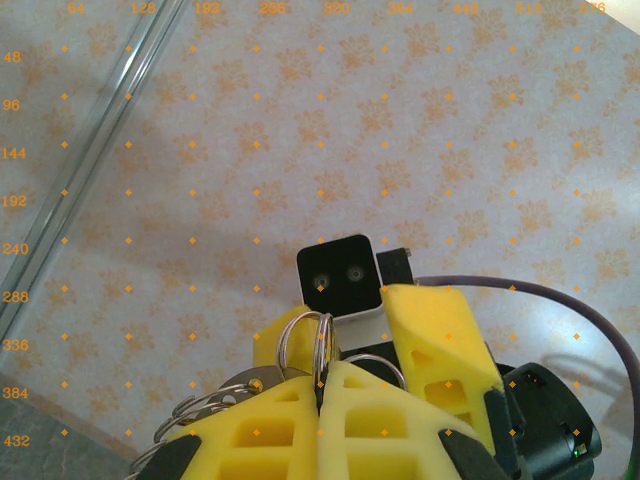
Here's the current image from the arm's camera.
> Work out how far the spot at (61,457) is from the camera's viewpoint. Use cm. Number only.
55.5
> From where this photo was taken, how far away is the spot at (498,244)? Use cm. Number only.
60.6
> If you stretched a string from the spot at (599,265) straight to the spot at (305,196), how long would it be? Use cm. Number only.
46.9
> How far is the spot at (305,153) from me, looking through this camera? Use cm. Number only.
60.0
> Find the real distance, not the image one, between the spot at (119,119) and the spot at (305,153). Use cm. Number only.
28.7
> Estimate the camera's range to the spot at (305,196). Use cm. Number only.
60.8
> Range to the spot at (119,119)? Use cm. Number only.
59.4
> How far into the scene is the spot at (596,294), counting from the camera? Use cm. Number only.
61.1
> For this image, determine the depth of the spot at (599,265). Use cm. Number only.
60.6
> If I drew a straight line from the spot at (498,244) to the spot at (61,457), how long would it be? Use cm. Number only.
71.5
